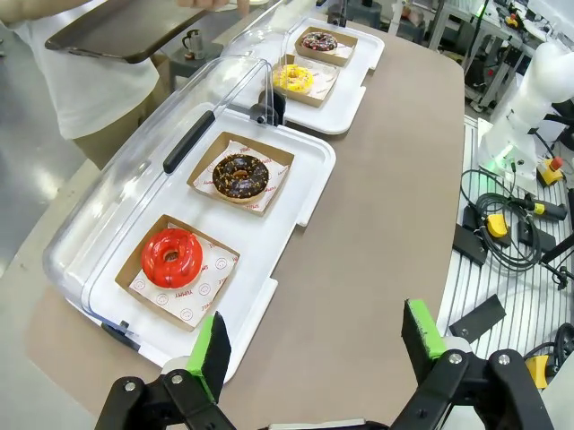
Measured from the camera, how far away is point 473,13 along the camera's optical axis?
1.640m

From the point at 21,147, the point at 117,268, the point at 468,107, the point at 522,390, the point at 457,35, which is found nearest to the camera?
the point at 522,390

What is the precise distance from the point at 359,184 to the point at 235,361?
1.195 ft

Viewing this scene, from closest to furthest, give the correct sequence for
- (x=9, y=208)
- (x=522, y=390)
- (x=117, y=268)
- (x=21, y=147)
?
(x=522, y=390) < (x=117, y=268) < (x=9, y=208) < (x=21, y=147)

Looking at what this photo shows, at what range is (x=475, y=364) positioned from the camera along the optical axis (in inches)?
3.32

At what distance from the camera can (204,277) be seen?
0.462 meters

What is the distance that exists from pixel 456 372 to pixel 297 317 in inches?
15.17

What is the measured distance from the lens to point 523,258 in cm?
63.3

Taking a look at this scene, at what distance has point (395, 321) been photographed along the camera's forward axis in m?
0.454

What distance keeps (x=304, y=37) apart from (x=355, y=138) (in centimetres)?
34.3

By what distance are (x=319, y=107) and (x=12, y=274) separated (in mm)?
1704

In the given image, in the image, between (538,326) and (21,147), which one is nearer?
(538,326)

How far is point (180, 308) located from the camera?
43.8 cm

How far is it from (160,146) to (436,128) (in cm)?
59.4

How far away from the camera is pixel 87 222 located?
314mm

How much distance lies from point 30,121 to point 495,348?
2882mm

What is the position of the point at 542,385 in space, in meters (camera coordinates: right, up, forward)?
(0.523, -0.340, 0.448)

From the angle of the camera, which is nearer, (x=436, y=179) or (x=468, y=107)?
(x=436, y=179)

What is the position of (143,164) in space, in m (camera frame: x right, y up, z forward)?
(-0.160, 0.061, 0.339)

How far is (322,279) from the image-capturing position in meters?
0.481

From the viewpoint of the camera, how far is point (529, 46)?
5.043 feet

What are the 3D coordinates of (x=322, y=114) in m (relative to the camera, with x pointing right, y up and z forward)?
(0.075, 0.214, 0.640)

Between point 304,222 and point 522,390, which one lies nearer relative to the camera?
point 522,390
